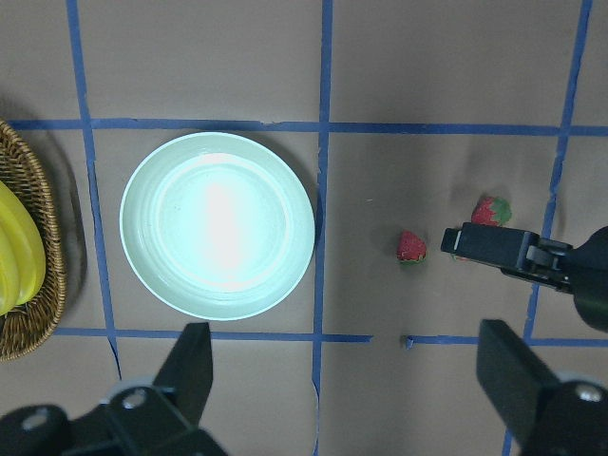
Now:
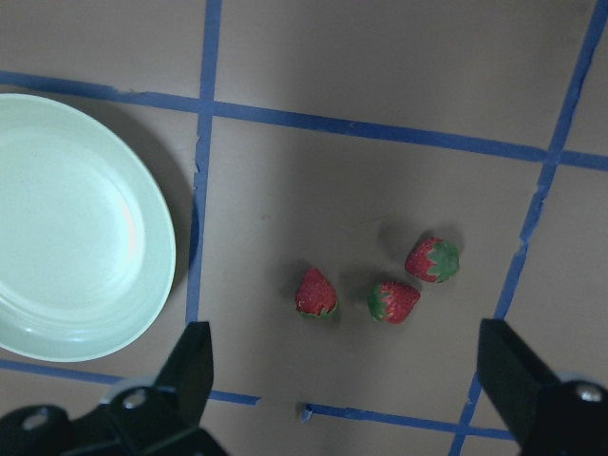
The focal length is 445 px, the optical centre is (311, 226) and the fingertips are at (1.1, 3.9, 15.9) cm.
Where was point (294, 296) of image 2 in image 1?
[393, 253]
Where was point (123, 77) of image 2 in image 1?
[266, 114]
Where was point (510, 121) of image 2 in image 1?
[531, 110]
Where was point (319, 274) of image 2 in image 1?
[411, 234]
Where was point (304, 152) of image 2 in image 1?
[393, 149]
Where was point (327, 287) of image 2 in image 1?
[417, 242]
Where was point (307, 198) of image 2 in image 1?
[397, 180]
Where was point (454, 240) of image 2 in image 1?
[504, 197]
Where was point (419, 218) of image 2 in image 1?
[477, 185]
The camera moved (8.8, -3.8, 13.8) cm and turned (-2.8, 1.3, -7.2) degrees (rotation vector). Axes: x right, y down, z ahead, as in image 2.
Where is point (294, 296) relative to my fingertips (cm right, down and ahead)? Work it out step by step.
Same point in image 1: (393, 253)
Lens distortion: small
Corrected for the turn = (393, 253) rotated by (2.8, -1.3, 7.2) degrees = (380, 241)
Disparity in x = 380 - 294 = 86 px
Pixels from centre = 380 - 311 = 69 px
Depth = (focal length * move right - pixels from centre * move ahead) / disparity = (445 * 8.8 - 69 * 13.8) / 86 = (3916 - 952.2) / 86 = 2963.8 / 86 = 34.5 cm
Right of the camera = (x - centre x) * depth / focal length = (294 - 311) * 34.5 / 445 = -1.3 cm
Down from the camera = (y - centre y) * depth / focal length = (296 - 226) * 34.5 / 445 = 5.4 cm
From the fingertips = (right, down, depth) - fingertips = (-1.3, 5.4, 34.5) - (1.1, 3.9, 15.9) = (-2.4, 1.5, 18.6) cm
Would closing now pinch that exact spot? no
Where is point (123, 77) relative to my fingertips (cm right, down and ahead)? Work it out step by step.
Same point in image 1: (266, 114)
Lens distortion: small
Corrected for the turn = (266, 114) rotated by (2.8, -1.3, 7.2) degrees = (271, 85)
Disparity in x = 271 - 123 = 148 px
Pixels from centre = 271 - 311 = -40 px
Depth = (focal length * move right - pixels from centre * move ahead) / disparity = (445 * 8.8 - (-40) * 13.8) / 148 = (3916 - (-552)) / 148 = 4468 / 148 = 30.2 cm
Right of the camera = (x - centre x) * depth / focal length = (123 - 311) * 30.2 / 445 = -12.8 cm
Down from the camera = (y - centre y) * depth / focal length = (77 - 226) * 30.2 / 445 = -10.1 cm
From the fingertips = (right, down, depth) - fingertips = (-12.8, -10.1, 30.2) - (1.1, 3.9, 15.9) = (-13.9, -14.0, 14.3) cm
Would closing now pinch that exact spot? no
